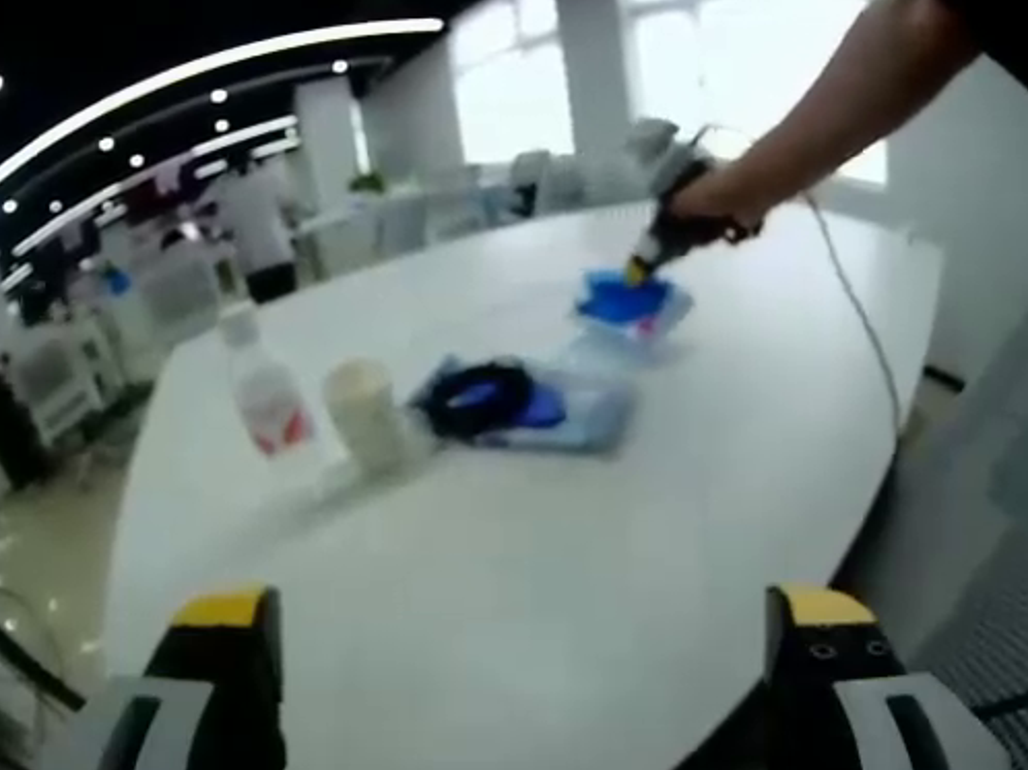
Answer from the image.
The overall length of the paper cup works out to 101 millimeters.
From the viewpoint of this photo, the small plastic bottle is 288 millimeters away.
